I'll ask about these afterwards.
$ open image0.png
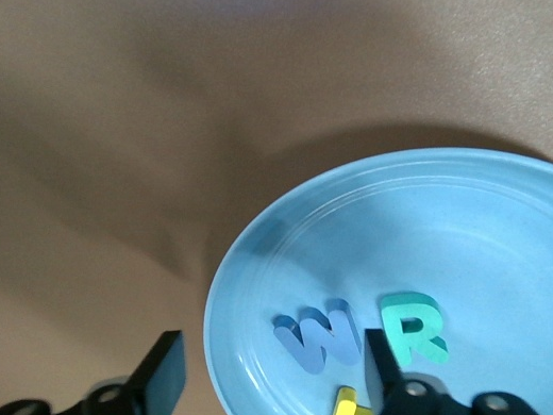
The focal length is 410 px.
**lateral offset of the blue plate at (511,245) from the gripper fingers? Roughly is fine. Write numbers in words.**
Four inches right.

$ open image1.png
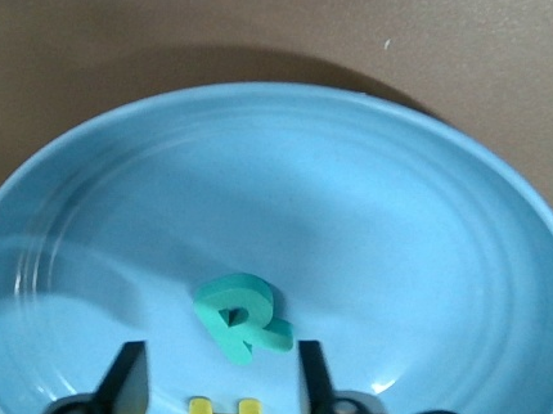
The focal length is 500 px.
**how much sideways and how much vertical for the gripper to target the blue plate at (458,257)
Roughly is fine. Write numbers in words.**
Three inches right; one inch up.

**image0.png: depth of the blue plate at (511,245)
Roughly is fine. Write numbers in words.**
Six inches.

